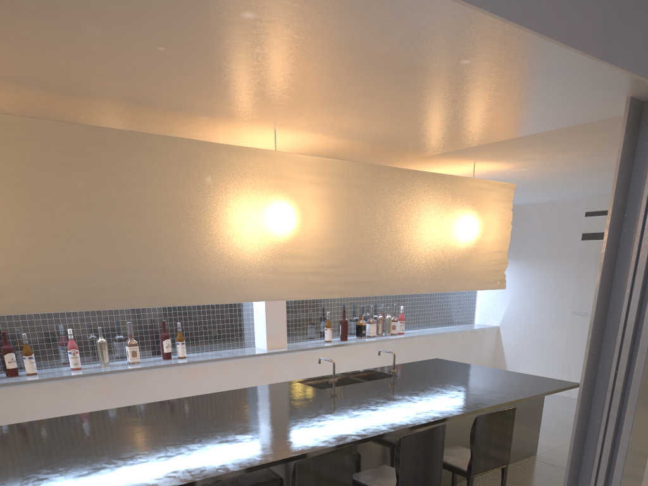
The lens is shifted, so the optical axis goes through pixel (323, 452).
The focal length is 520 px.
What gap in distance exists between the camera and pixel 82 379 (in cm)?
224

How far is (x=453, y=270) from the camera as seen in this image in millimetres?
2066

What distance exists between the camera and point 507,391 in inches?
82.5

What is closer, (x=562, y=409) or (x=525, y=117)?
(x=525, y=117)

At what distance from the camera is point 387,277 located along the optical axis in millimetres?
1874

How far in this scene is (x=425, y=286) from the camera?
6.56 feet

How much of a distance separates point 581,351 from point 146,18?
3222 mm

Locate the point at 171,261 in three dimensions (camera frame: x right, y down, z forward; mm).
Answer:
(-414, -517, 1410)

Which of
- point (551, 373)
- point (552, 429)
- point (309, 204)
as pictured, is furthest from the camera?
point (551, 373)

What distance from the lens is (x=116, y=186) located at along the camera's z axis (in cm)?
128

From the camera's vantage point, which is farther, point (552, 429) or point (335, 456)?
point (552, 429)

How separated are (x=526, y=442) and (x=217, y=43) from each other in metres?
1.96

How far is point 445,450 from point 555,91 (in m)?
1.07

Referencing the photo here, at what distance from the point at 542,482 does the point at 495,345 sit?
6.56 ft

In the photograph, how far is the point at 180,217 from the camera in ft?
4.57

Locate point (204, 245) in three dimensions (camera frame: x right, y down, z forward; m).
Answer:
(-0.33, -0.58, 1.45)

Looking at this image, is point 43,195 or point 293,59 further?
point 43,195

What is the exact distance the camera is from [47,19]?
833 millimetres

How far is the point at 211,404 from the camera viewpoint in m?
1.93

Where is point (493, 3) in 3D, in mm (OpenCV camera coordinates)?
(265, -703, 816)

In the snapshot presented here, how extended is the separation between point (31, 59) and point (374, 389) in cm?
146

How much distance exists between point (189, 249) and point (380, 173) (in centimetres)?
74

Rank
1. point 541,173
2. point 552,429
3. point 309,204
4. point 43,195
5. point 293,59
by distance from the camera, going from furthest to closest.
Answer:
point 552,429, point 541,173, point 309,204, point 43,195, point 293,59
